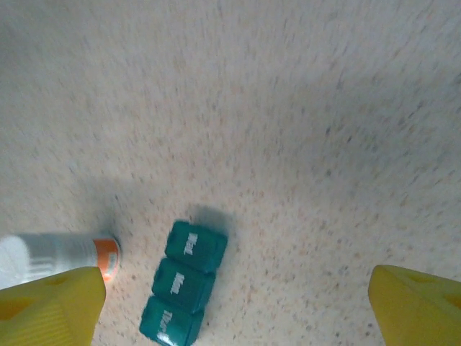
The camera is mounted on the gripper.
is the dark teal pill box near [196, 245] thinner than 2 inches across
yes
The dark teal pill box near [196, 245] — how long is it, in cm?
4.3 centimetres
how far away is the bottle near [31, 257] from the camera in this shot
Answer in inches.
7.1 inches
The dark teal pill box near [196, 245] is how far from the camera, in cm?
20.1 centimetres
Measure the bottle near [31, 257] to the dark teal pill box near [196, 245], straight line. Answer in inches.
4.2 inches
